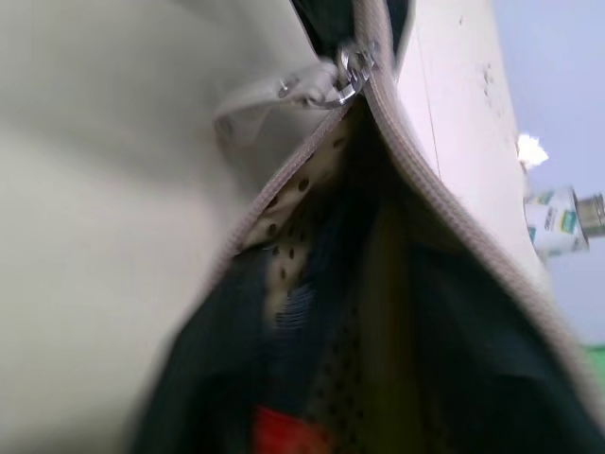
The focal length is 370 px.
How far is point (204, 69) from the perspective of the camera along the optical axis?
0.128 meters

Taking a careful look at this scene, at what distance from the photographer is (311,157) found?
8.2 cm

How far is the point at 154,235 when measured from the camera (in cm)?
10.1

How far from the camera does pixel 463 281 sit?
64 millimetres

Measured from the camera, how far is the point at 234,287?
0.068 metres

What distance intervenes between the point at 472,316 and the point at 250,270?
0.133 feet

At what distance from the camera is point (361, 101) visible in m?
0.077

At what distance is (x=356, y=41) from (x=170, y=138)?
0.206ft

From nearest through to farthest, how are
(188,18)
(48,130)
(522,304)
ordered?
(522,304)
(48,130)
(188,18)

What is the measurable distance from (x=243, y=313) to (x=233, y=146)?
0.263 ft

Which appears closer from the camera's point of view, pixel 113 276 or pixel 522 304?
pixel 522 304

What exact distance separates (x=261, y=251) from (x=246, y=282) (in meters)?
0.013

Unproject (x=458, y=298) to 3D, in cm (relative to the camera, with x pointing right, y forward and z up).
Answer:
(2.6, 6.2, -1.2)

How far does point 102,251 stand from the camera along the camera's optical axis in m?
0.090

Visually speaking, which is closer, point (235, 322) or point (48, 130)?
point (235, 322)

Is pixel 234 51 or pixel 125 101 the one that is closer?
pixel 125 101

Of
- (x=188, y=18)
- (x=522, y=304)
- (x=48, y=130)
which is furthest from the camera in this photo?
(x=188, y=18)

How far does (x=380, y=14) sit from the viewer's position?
7.5cm

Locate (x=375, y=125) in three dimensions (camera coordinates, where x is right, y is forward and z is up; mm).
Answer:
(16, 77, 21)

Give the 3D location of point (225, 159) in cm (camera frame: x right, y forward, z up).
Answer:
(-2.5, 12.6, 2.3)

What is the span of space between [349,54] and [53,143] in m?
0.071

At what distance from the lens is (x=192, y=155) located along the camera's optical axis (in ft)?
0.382
